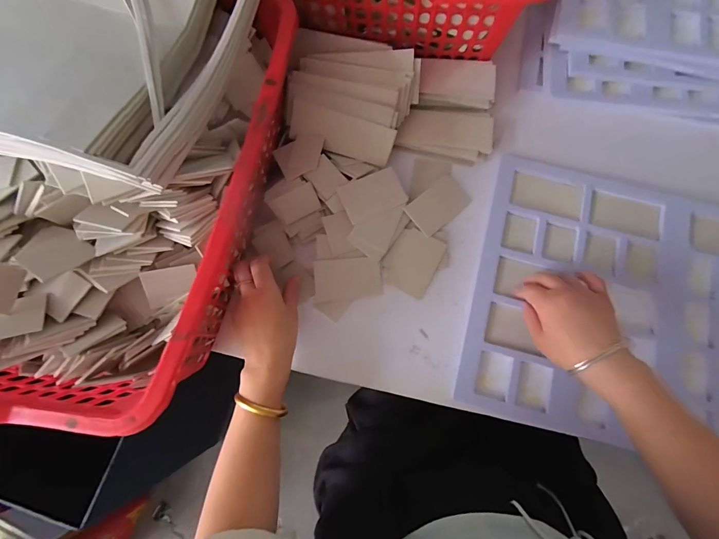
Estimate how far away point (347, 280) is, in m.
0.463
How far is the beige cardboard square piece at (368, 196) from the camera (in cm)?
46.9
